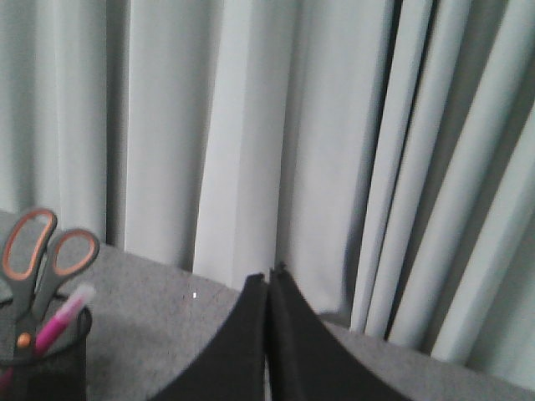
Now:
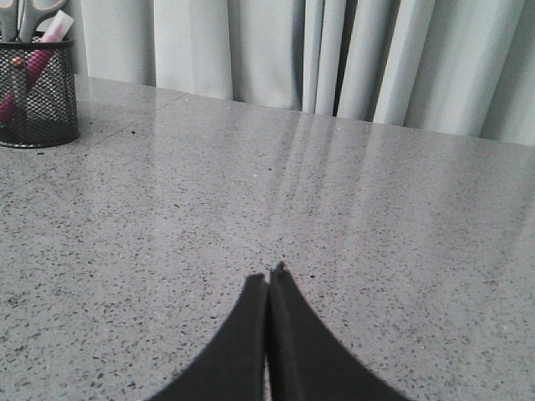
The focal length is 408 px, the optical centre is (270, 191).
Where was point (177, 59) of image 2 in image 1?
[218, 248]
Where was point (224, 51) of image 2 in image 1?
[269, 248]
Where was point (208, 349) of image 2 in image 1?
on the gripper
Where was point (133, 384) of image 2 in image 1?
out of view
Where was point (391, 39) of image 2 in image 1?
[464, 270]
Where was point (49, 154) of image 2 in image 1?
out of view
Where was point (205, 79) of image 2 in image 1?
[245, 273]
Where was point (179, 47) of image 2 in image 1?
[222, 237]
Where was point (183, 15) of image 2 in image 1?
[230, 210]
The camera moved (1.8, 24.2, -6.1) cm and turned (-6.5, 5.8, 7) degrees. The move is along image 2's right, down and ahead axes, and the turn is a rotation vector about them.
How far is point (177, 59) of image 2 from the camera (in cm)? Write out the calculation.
Same point in image 1: (218, 248)
Lens distortion: small
Without the rotation = (218, 248) rotated by (6.5, -5.8, -7) degrees = (181, 210)
Disparity in y = 210 - 59 = 151 px
Pixels from centre = 210 - 191 = 19 px
Depth = (focal length * move down - pixels from centre * move ahead) / disparity = (408 * 24.2 - 19 * (-6.1)) / 151 = (9873.6 - (-115.9)) / 151 = 9989.5 / 151 = 66.2 cm
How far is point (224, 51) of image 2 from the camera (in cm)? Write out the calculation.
Same point in image 1: (269, 248)
Lens distortion: small
Without the rotation = (269, 248) rotated by (6.5, -5.8, -7) degrees = (232, 204)
Disparity in y = 204 - 51 = 153 px
Pixels from centre = 204 - 191 = 13 px
Depth = (focal length * move down - pixels from centre * move ahead) / disparity = (408 * 24.2 - 13 * (-6.1)) / 153 = (9873.6 - (-79.3)) / 153 = 9952.9 / 153 = 65.1 cm
